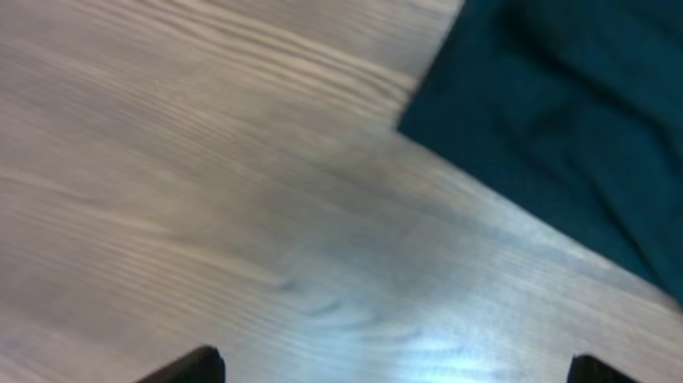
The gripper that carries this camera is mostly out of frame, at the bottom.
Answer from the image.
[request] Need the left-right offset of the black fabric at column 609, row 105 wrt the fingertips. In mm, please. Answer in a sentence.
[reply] To line the gripper up with the black fabric at column 609, row 105, it needs to move 127 millimetres to the right.
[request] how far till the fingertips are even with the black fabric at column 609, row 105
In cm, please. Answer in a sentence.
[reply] Ignoring sideways offset, the black fabric at column 609, row 105 is ahead of the fingertips along the gripper's pointing direction by 17.9 centimetres.
